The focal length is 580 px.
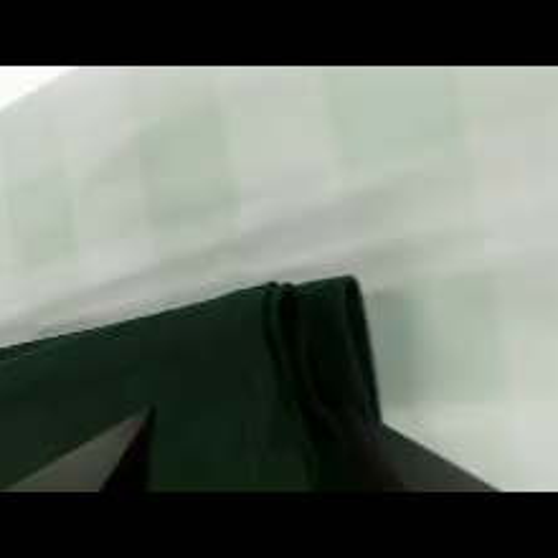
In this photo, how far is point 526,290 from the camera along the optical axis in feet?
0.546

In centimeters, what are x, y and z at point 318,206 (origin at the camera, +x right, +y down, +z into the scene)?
(1.3, -2.4, 19.2)

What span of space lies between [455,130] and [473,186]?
1.7 cm

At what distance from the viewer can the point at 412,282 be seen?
0.181 m

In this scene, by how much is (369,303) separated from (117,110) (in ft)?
0.407

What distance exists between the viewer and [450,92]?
6.74 inches

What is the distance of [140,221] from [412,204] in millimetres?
106

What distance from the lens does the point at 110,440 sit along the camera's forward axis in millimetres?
158

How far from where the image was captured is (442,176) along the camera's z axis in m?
0.174

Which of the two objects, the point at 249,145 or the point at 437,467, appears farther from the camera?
the point at 249,145

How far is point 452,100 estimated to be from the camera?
171mm

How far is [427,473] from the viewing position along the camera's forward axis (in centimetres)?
14.1

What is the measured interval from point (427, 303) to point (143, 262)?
0.363 ft

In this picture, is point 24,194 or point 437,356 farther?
point 24,194

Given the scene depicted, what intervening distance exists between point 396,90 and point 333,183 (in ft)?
0.108

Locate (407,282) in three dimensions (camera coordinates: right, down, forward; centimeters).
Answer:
(3.9, 0.1, 18.1)

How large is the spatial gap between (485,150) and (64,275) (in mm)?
173

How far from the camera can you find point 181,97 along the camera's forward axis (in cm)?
21.3

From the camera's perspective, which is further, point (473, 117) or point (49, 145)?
point (49, 145)

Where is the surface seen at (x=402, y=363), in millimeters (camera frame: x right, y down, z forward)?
(38, 27, 183)

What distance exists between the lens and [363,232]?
18.6cm
